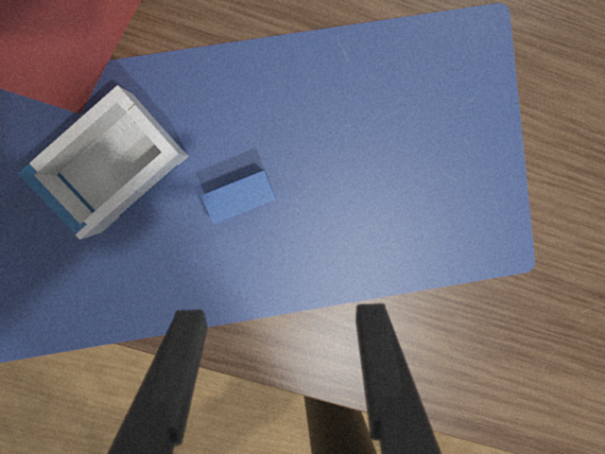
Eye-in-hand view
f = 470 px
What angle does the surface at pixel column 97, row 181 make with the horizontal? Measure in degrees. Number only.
0
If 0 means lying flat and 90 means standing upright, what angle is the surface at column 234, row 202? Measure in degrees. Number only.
0
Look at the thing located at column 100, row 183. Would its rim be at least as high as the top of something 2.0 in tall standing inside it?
no
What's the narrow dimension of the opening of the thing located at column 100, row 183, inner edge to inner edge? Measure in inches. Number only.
1.8
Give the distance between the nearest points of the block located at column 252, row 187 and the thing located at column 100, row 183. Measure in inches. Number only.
1.3
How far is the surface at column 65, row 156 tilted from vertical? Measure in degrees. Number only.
0
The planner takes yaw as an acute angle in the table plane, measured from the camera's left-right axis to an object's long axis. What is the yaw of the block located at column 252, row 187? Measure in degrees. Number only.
22
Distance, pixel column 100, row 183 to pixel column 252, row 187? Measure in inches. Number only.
4.8
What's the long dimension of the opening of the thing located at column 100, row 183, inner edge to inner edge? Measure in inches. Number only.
3.1
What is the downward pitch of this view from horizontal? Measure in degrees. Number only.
83
